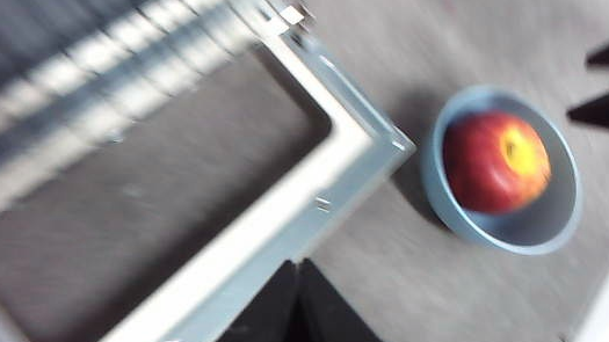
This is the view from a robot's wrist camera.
Could the fingertips reach the blue bowl seen at [538, 227] by traveling at most 30 in in a straight line?
Yes
The apple remains still. In the picture, must the blue bowl seen at [538, 227] travel down or up to get to it?
up
Is the apple to the left or right of the gripper in the image?
right
Say the robot moves its gripper 5 in forward in the direction it's pointing. Would the fingertips end up short of where they'd be level with the apple?
Yes
